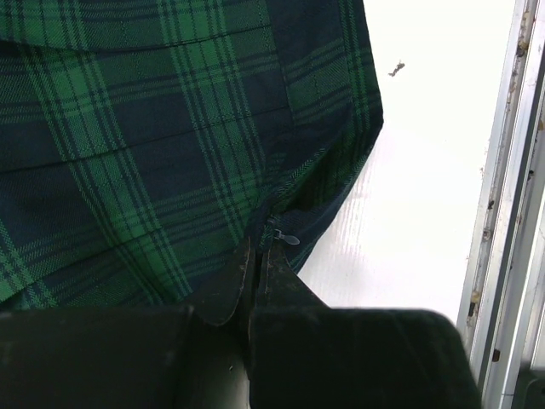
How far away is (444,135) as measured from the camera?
22.5cm

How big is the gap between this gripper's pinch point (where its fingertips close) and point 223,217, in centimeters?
7.5

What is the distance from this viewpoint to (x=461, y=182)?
0.757ft

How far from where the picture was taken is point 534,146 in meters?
0.231

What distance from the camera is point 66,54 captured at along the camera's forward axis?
0.199 m

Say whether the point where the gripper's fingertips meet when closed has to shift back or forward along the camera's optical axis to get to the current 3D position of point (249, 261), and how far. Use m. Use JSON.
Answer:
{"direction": "back", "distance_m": 0.039}

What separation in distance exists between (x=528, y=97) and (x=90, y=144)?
0.295 metres

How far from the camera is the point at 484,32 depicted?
0.708 feet

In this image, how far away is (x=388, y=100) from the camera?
218 millimetres

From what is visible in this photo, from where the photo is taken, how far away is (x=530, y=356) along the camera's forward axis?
253 mm

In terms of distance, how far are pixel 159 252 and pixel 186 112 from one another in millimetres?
92

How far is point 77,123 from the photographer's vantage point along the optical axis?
0.677ft

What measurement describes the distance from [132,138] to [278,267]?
0.151 metres

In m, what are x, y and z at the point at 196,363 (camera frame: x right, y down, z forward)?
(-0.010, 0.020, 0.043)

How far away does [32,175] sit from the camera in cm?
19.6

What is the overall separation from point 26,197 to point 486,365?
351 millimetres

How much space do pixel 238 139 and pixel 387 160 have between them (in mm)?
101

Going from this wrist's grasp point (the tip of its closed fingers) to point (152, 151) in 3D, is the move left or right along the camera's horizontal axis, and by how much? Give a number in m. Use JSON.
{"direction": "left", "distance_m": 0.069}

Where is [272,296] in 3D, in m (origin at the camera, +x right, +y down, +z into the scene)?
(0.000, 0.022, 0.082)

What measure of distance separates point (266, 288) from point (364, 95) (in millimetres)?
158

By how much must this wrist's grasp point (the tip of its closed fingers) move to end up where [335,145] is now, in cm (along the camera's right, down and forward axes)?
(4.5, -5.4, 5.4)

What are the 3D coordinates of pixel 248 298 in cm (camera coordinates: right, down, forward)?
(-0.6, 2.3, 8.2)
